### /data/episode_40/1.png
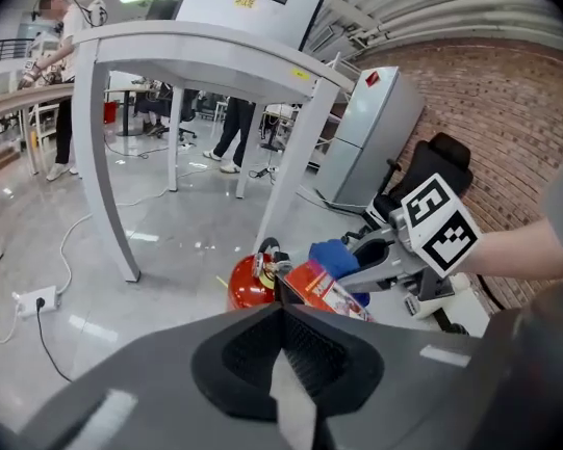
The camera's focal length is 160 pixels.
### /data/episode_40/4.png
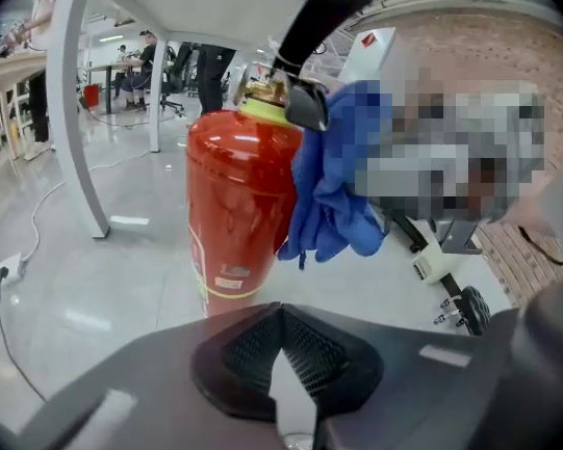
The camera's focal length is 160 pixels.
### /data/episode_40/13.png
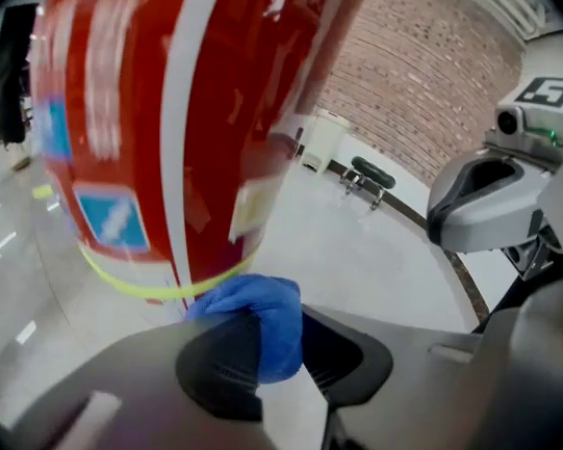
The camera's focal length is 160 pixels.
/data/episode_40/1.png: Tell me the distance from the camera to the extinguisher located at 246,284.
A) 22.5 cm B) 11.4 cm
A)

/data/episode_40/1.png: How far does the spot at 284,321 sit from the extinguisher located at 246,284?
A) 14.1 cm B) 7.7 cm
A)

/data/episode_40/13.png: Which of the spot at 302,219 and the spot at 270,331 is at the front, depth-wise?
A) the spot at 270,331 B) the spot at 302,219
A)

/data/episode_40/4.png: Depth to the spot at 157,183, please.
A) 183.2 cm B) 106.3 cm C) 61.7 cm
C)

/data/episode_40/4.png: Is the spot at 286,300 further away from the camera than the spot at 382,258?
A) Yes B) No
B)

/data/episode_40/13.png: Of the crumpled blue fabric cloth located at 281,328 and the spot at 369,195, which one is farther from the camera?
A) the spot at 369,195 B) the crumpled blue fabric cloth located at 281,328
A)

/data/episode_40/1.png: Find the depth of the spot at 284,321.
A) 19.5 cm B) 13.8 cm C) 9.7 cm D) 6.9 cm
C)

